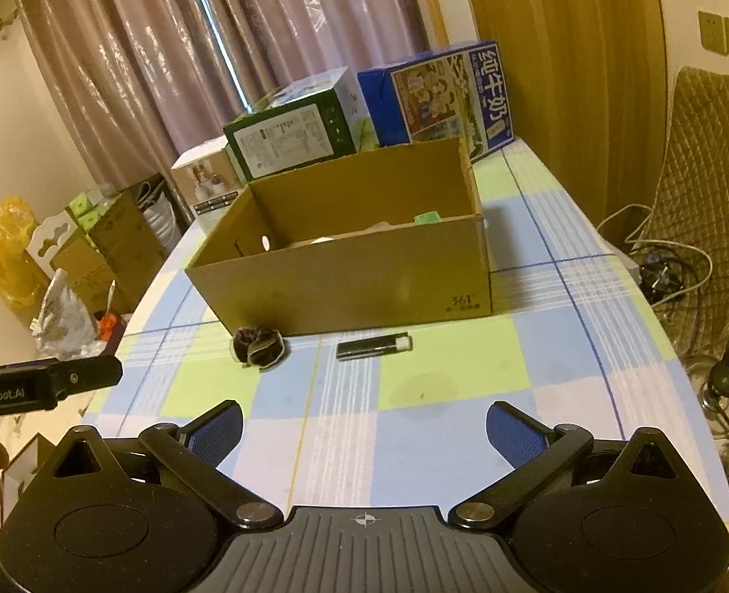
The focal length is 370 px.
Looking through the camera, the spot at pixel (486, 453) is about 28 cm away.
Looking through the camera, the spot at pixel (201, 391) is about 44 cm away.
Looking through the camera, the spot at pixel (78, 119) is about 141 cm away.
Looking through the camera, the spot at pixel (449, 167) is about 49 cm away.
